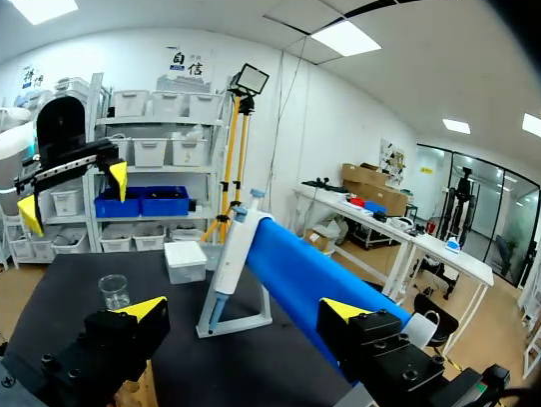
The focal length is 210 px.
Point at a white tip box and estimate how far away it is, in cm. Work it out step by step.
Location: (186, 261)
Endpoints: (166, 264), (207, 259)
Size in pixels = sqrt((207 - 166)**2 + (264 - 259)**2) = 41 px
Real size ~ 11.0 cm
Depth = focal length * real size / size in pixels = 210 * 11.0 / 41 = 56.3 cm
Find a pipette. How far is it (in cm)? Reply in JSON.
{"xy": [235, 249], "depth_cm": 26.5}
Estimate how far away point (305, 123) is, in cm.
253.9
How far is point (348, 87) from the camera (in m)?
2.582
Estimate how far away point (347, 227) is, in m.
2.912
